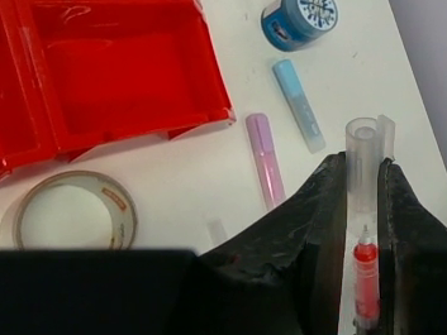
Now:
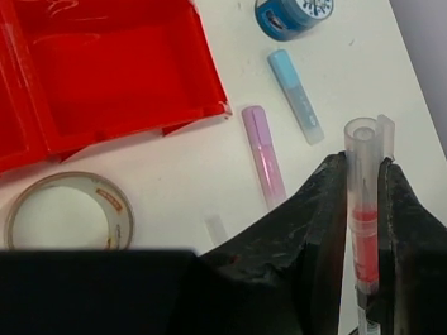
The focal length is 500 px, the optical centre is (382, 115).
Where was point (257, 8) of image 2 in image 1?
[263, 19]
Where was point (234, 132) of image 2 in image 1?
[238, 138]
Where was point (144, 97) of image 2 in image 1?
[152, 102]
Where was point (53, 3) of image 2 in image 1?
[68, 9]
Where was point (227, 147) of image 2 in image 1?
[230, 152]
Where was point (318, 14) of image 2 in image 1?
[322, 26]
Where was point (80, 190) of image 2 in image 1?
[86, 189]
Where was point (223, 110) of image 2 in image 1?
[227, 116]
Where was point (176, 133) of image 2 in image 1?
[181, 137]
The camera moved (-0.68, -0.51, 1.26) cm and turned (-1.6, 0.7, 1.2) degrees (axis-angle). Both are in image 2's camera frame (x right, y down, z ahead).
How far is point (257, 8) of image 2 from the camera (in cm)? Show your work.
In image 1: (263, 19)
Lens distortion: small
Without the rotation = (263, 19) rotated by (1.6, -0.7, -1.2) degrees = (254, 7)
Shift in x = 254 − 257 = -3 px, too small to triangulate
Depth ≈ 58.4 cm
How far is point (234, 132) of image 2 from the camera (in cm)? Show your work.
In image 1: (238, 138)
Lens distortion: small
Without the rotation = (238, 138) rotated by (1.6, -0.7, -1.2) degrees = (232, 127)
Shift in y = 127 − 132 = -5 px, too small to triangulate
Depth ≈ 52.7 cm
